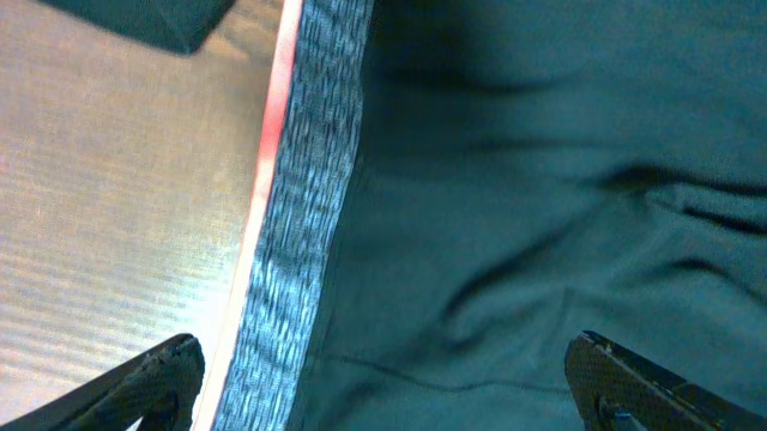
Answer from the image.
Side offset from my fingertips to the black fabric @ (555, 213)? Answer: 0.100 meters to the right
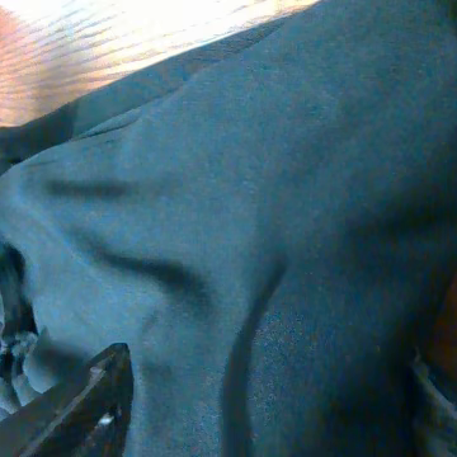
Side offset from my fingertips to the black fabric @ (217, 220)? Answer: 0.013 meters to the left
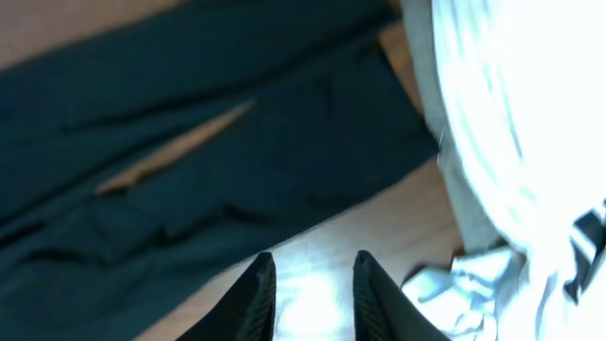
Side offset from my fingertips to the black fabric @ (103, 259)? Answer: 0.238 meters to the left
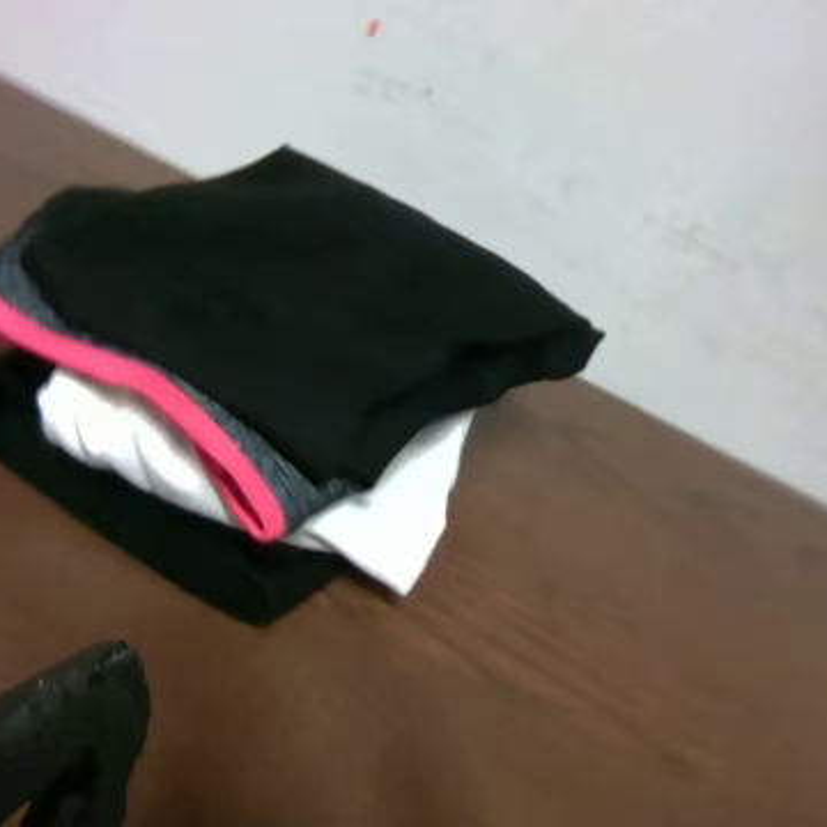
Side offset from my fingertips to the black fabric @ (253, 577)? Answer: 0.096 meters to the left
